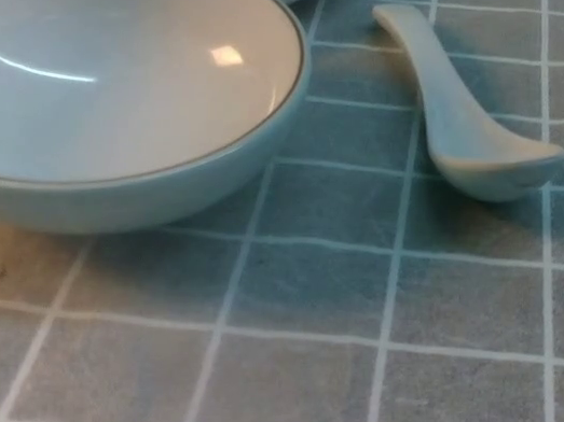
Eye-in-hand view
pixel x=373, y=134 observed depth	35.3 cm
viewer distance to pixel x=370, y=286	29.6 cm
depth of pixel x=303, y=309	29.1 cm
pixel x=126, y=69 camera range	36.7 cm
pixel x=476, y=9 camera range	41.2 cm
estimated 3D distance, pixel x=476, y=9 to pixel x=373, y=134	9.7 cm
